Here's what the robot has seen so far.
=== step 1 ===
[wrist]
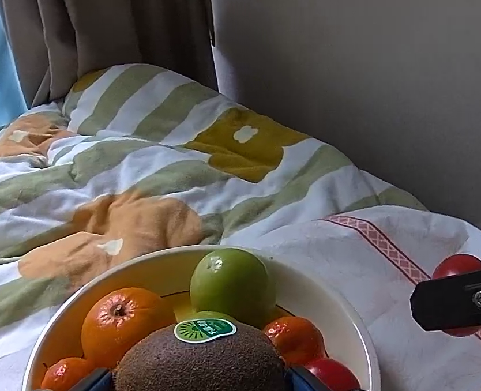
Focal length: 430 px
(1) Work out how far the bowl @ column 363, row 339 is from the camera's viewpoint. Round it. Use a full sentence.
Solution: The range from the camera to the bowl @ column 363, row 339 is 0.23 meters.
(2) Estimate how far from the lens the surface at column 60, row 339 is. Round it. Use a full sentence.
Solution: The surface at column 60, row 339 lies at roughly 0.24 meters from the camera.
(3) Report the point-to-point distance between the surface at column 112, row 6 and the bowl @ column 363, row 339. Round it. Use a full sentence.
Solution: The bowl @ column 363, row 339 lies at a distance from the surface at column 112, row 6 of about 1.14 meters.
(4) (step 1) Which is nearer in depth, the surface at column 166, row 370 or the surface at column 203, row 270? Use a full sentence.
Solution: Between the surface at column 203, row 270 and the surface at column 166, row 370, the nearer to the camera turns out to be the surface at column 166, row 370.
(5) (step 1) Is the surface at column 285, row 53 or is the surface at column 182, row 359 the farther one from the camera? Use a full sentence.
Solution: Of the surface at column 285, row 53 and the surface at column 182, row 359, the camera is farther from the surface at column 285, row 53.
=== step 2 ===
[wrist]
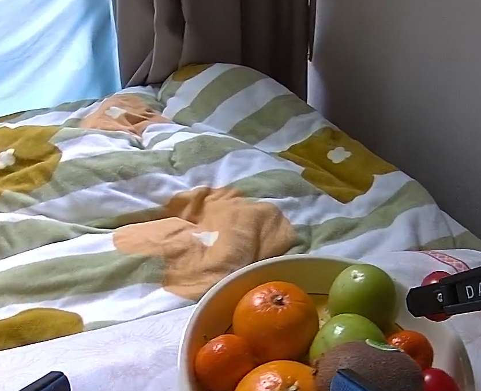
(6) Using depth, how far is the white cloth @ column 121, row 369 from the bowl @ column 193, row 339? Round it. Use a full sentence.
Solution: The direct distance between the white cloth @ column 121, row 369 and the bowl @ column 193, row 339 works out to 0.06 meters.
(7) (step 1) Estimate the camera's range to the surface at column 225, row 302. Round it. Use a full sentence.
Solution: As far as I can tell, the surface at column 225, row 302 is 0.25 meters from the camera.
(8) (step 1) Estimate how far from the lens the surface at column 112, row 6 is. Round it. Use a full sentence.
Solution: Along the camera's viewing axis, the surface at column 112, row 6 is 1.09 meters out.
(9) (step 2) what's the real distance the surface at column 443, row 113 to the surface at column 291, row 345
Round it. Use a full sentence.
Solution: distance from the surface at column 443, row 113 to the surface at column 291, row 345 is roughly 0.90 meters
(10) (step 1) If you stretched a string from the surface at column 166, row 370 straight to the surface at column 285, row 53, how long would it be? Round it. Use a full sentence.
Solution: The segment joining the surface at column 166, row 370 and the surface at column 285, row 53 has a length of 1.10 meters.
